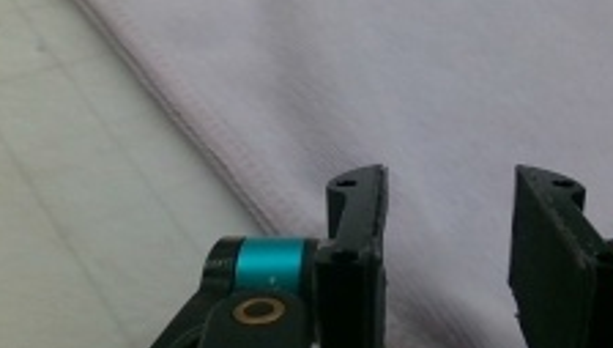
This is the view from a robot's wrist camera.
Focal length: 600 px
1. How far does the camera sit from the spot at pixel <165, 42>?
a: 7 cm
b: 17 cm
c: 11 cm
b
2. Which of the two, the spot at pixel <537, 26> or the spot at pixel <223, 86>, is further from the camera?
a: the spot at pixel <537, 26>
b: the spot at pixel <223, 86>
a
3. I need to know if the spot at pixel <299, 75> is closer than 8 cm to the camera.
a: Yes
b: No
b
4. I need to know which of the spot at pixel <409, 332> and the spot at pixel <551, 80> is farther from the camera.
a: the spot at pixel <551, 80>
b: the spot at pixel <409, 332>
a
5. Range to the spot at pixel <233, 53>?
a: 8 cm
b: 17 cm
b
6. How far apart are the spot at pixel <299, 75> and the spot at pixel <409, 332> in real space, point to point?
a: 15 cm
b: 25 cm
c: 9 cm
c
